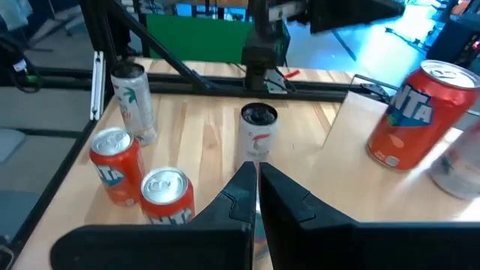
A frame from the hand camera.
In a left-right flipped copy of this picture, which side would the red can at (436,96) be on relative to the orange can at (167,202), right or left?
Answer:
left
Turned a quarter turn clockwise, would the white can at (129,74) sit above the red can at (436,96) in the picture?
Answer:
yes
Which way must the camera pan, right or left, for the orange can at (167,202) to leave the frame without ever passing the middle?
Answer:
right
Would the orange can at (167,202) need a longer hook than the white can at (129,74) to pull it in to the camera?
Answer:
no
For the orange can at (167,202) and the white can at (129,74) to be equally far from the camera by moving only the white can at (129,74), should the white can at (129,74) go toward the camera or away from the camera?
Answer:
toward the camera
